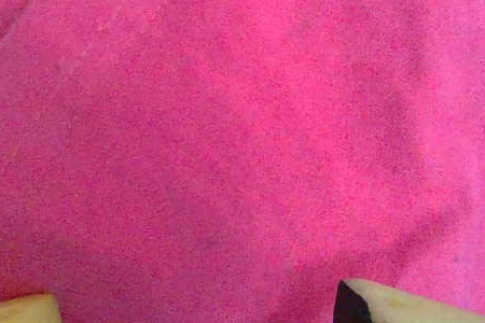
Q1. Give the depth of the red cloth located at (232,101) relative to the camera.
A) 51.7 cm
B) 18.4 cm
C) 30.8 cm
D) 10.9 cm
A1. D) 10.9 cm

Q2. How far is the red cloth located at (232,101) displaced vertically from the end effector's aim, in the end effector frame?
A) up 3.5 cm
B) down 3.5 cm
A2. A) up 3.5 cm

Q3. Relative to the gripper, how far over to the left or right is the red cloth located at (232,101)?
A3. Right 0.9 cm.

